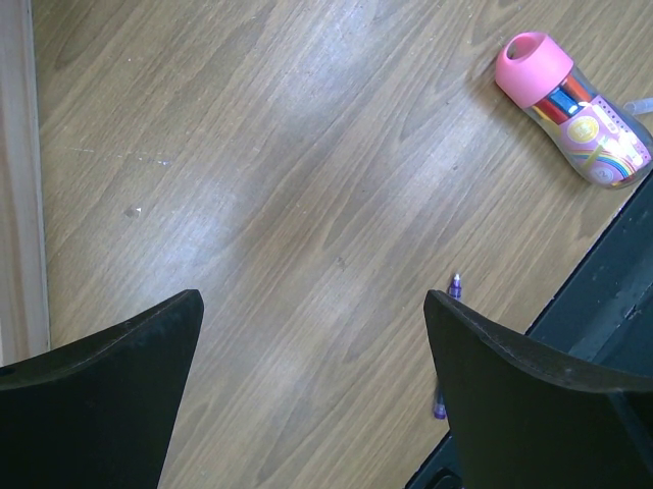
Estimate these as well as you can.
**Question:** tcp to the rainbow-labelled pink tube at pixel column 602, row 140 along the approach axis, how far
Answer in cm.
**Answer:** Counting only the direction the gripper points, the rainbow-labelled pink tube at pixel column 602, row 140 is ahead of the jaw tips by 16cm.

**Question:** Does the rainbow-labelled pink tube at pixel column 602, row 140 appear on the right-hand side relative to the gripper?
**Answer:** Yep.

